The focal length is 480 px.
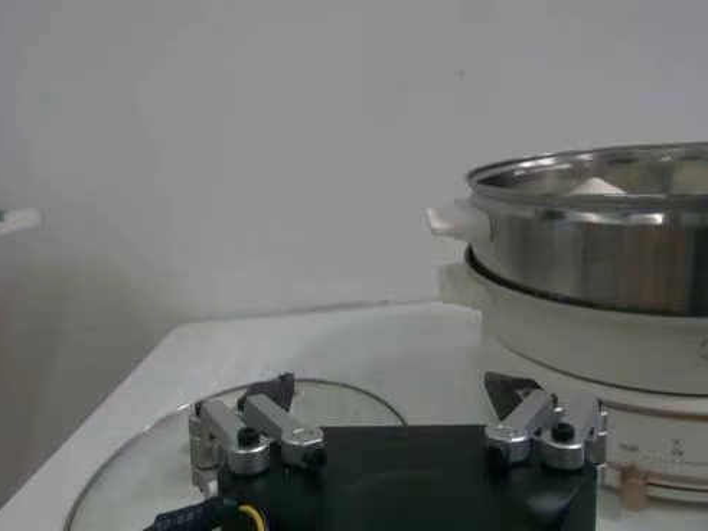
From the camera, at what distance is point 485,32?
61.9cm

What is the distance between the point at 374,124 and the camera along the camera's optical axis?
661mm

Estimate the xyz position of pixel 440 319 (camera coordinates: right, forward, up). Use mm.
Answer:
(121, 659, -75)

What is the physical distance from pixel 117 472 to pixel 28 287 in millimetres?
466

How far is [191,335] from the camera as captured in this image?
69.9 cm

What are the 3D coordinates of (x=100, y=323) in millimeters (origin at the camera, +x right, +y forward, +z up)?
(-406, 765, -94)

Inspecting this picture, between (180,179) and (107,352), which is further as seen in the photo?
(107,352)

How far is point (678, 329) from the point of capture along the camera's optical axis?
27.6cm

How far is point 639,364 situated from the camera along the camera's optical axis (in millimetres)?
295

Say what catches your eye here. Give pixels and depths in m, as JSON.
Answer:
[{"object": "steamer", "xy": [651, 260], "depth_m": 0.270}]

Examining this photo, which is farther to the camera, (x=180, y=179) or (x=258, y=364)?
(x=180, y=179)

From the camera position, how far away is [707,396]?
0.290 meters

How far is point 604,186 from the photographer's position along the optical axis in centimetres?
44.3

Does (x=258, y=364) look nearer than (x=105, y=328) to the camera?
Yes

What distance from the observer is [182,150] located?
0.682m

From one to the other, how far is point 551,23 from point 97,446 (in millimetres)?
728

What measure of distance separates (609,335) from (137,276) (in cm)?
66.6

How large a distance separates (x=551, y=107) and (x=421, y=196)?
0.703ft
